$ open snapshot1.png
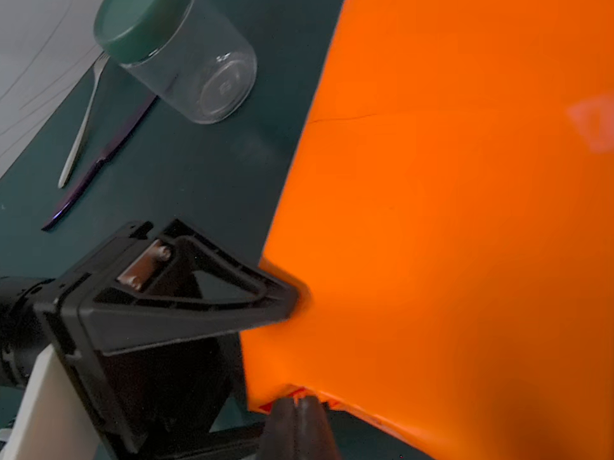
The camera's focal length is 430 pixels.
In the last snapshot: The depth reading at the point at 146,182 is 39.7 centimetres.
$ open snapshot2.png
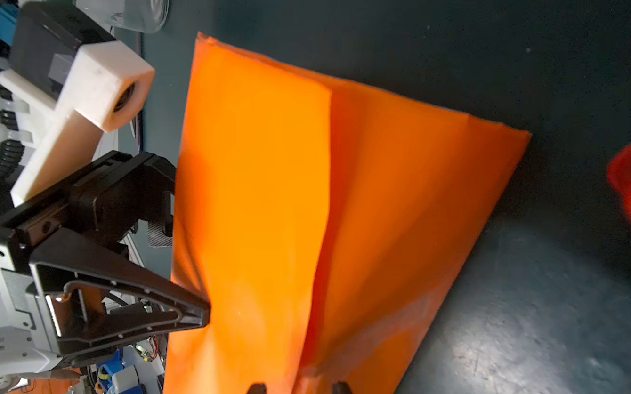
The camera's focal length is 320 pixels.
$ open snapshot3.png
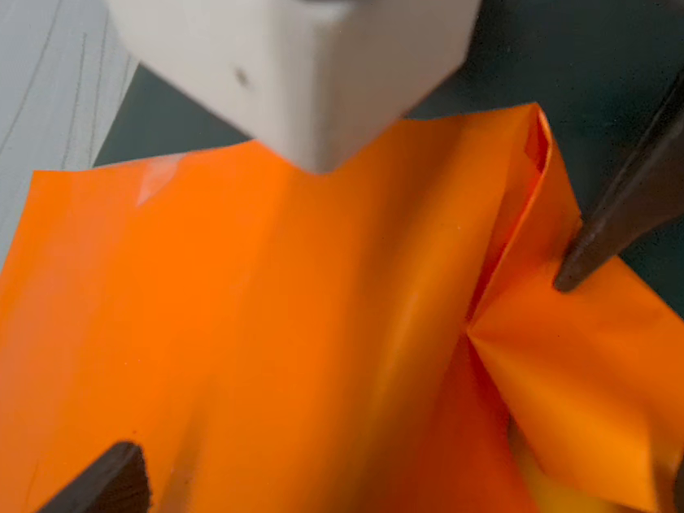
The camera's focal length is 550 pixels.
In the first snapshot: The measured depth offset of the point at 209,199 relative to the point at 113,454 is 17.8 centimetres.
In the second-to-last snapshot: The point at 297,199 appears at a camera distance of 9.3 centimetres.
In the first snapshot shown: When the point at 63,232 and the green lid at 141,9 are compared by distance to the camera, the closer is the green lid at 141,9.
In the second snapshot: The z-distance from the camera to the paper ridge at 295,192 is 9.4 centimetres.
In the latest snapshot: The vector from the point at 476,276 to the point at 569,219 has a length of 3.7 centimetres.
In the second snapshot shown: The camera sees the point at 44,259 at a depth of 12.9 centimetres.
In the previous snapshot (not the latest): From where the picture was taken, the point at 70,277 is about 14.0 centimetres away.
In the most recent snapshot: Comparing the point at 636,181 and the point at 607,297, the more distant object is the point at 607,297.
